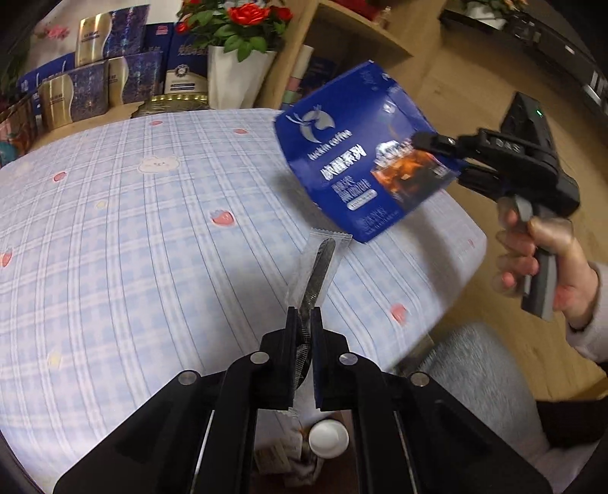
Question: Is pixel (207, 212) more remote from the camera than the blue plaid cloth near (133, 235)? Write 1 for yes and 0 for no.
Answer: 1

Question: Is pixel (477, 184) more remote from the camera than pixel (269, 131)? Write 1 for yes and 0 for no.
Answer: 0

Question: Is pixel (483, 125) more remote from the camera than pixel (144, 192)? Write 1 for yes and 0 for no.
Answer: 1

Question: How far away does pixel (413, 314) sit from the point where this was shot?
Answer: ~25.8 centimetres

Question: Say how far the blue plaid cloth near (133, 235) is from pixel (207, 212).
Answer: ~9.1 centimetres

Question: Less than 10 centimetres from the camera: is that where pixel (394, 331) is? Write 1 for yes and 0 for no.
Answer: 0

